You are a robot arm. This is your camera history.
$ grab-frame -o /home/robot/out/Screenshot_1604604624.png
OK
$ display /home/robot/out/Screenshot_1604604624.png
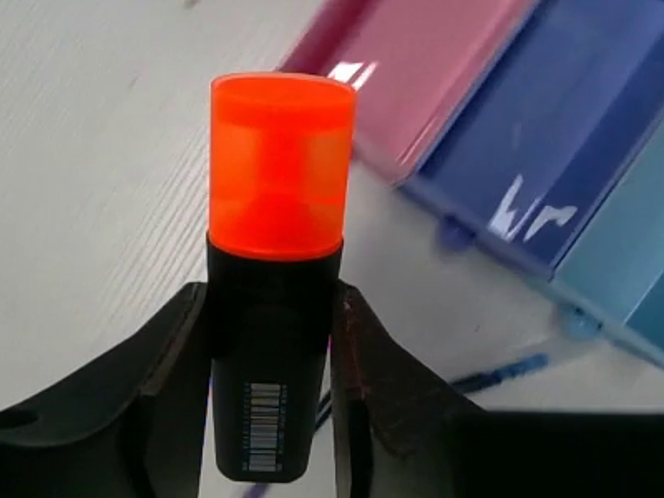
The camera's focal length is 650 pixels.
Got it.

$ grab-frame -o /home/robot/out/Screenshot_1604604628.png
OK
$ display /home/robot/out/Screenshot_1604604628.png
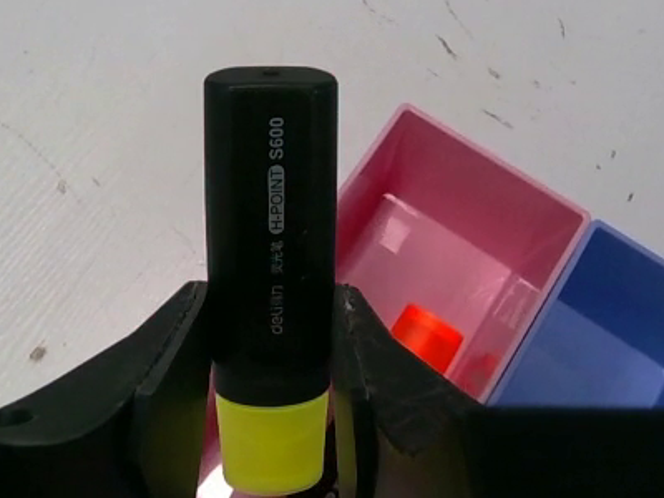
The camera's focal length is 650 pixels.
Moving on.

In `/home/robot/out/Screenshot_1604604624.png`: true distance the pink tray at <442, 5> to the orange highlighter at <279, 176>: 265 mm
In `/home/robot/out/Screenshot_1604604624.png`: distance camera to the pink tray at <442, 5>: 346 mm
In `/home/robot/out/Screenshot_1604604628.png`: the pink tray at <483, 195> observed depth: 245 mm
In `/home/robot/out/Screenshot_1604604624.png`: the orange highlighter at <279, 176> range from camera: 119 mm
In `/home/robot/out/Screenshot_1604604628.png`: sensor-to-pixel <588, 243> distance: 228 mm
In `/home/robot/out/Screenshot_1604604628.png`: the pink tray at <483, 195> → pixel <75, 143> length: 182 mm
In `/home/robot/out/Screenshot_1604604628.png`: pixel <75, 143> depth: 291 mm
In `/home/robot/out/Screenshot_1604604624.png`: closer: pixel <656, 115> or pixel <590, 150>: pixel <656, 115>
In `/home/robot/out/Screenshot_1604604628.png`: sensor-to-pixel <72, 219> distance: 280 mm
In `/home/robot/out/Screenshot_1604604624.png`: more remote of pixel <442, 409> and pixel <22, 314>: pixel <22, 314>
